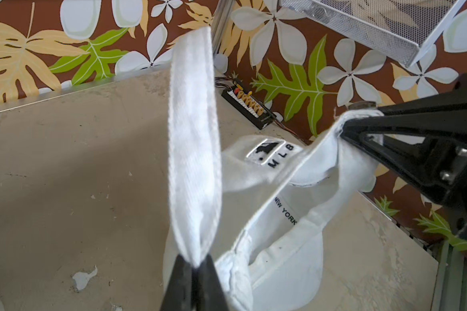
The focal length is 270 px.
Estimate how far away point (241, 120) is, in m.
0.668
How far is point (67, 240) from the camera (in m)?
0.368
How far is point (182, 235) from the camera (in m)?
0.084
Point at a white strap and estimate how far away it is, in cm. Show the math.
Position in the image: (194, 133)
Opposite edges: (193, 31), (195, 267)
Size in pixels = √((195 - 193)² + (267 - 31)²) = 236 px
Actual size ≈ 7.7 cm
Depth = focal length × actual size / size in pixels = 270 × 7.7 / 236 = 8.8 cm
